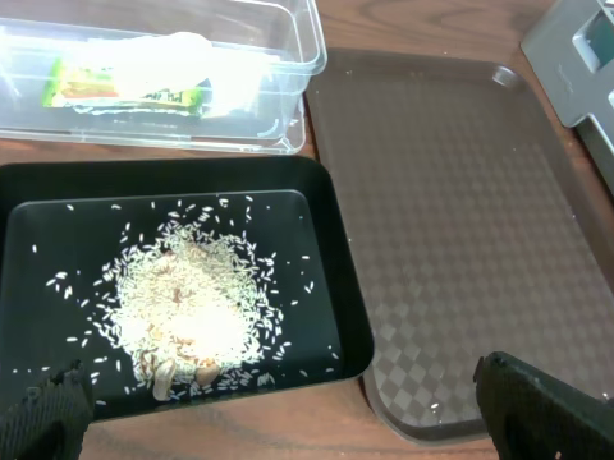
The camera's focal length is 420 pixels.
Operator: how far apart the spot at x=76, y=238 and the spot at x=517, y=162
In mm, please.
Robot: Approx. 457 mm.
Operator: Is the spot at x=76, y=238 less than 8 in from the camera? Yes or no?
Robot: No.
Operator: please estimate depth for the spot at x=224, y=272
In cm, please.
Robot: Approx. 33.0 cm.
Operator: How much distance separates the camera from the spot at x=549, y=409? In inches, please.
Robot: Approx. 2.9 in.
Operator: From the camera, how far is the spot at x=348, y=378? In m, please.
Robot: Approx. 0.296 m.
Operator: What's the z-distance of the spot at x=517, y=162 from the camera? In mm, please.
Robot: Approx. 482 mm.
